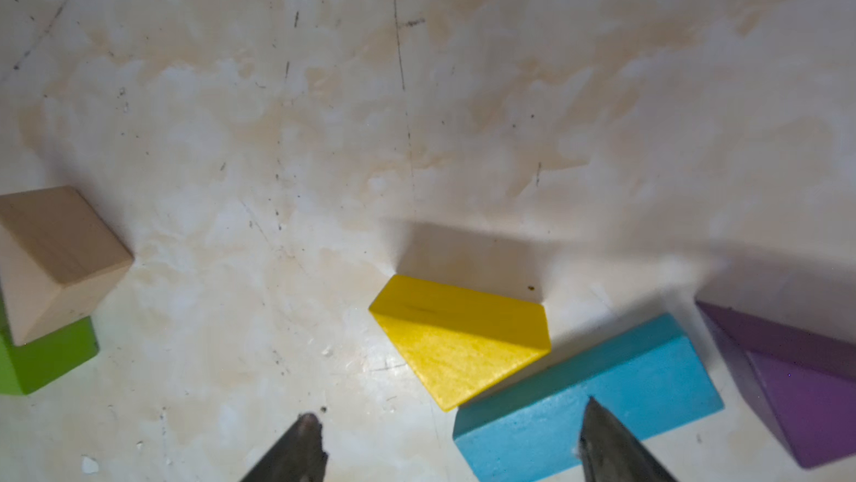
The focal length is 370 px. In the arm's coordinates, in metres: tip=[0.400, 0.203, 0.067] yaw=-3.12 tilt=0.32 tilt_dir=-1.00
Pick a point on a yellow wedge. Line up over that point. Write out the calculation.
Yellow wedge: pixel (463, 344)
Spot straight below the gripper: (468, 380)
Gap right in the picture ≈ -0.002 m
Gap up in the picture ≈ 0.011 m
Picture right, in the arm's axes = (cos(yaw), sin(yaw)) = (cos(-3.12), sin(-3.12)) = (-1.000, -0.022)
Picture up, in the arm's axes = (-sin(yaw), cos(yaw)) = (0.022, -1.000)
Move = gap right × picture right + gap up × picture up = -0.002 × (-1.000, -0.022) + 0.011 × (0.022, -1.000) = (0.002, -0.011) m
Goal = tip + move = (0.400, 0.203) + (0.002, -0.011) = (0.402, 0.192) m
Length of the move = √(0.002² + (-0.011)²) = 0.011 m
Lined up to begin with (within 0.02 m)? 0.011 < 0.02, so yes
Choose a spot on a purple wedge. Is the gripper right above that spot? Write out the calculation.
Purple wedge: pixel (837, 405)
Spot straight below the gripper: (468, 380)
Gap right in the picture ≈ 0.104 m
Gap up in the picture ≈ 0.002 m
Picture right, in the arm's axes = (cos(yaw), sin(yaw)) = (cos(-3.12), sin(-3.12)) = (-1.000, -0.022)
Picture up, in the arm's axes = (-sin(yaw), cos(yaw)) = (0.022, -1.000)
Move = gap right × picture right + gap up × picture up = 0.104 × (-1.000, -0.022) + 0.002 × (0.022, -1.000) = (-0.104, -0.004) m
Goal = tip + move = (0.400, 0.203) + (-0.104, -0.004) = (0.296, 0.199) m
Length of the move = √((-0.104)² + (-0.004)²) = 0.104 m
Lined up (within 0.02 m)? 0.104 ≥ 0.02, so no
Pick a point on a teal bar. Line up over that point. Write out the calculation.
Teal bar: pixel (649, 377)
Spot straight below the gripper: (468, 380)
Gap right in the picture ≈ 0.059 m
Gap up in the picture ≈ -0.002 m
Picture right, in the arm's axes = (cos(yaw), sin(yaw)) = (cos(-3.12), sin(-3.12)) = (-1.000, -0.022)
Picture up, in the arm's axes = (-sin(yaw), cos(yaw)) = (0.022, -1.000)
Move = gap right × picture right + gap up × picture up = 0.059 × (-1.000, -0.022) + (-0.002) × (0.022, -1.000) = (-0.059, 0.001) m
Goal = tip + move = (0.400, 0.203) + (-0.059, 0.001) = (0.341, 0.204) m
Length of the move = √((-0.059)² + 0.001²) = 0.059 m
Lined up to begin with (within 0.02 m)? 0.059 ≥ 0.02, so no
